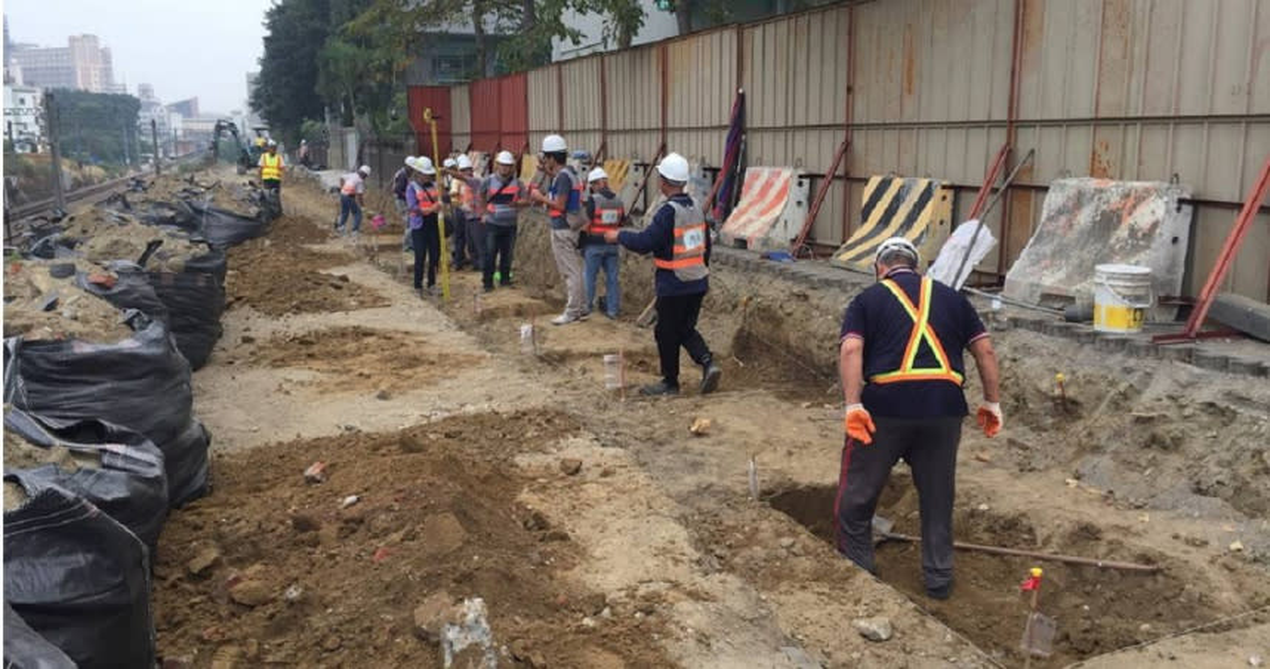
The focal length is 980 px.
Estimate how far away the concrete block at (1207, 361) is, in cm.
547.7
